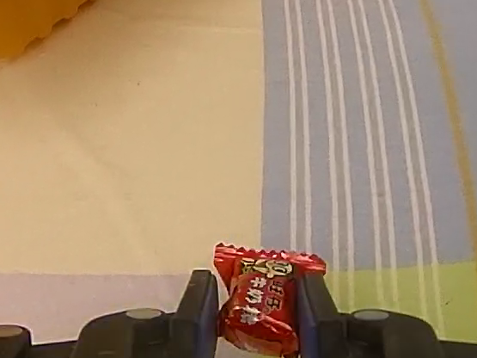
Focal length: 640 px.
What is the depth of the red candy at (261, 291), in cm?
16.6
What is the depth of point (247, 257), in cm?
16.3
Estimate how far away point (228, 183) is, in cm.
23.3
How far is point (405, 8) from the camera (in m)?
0.286
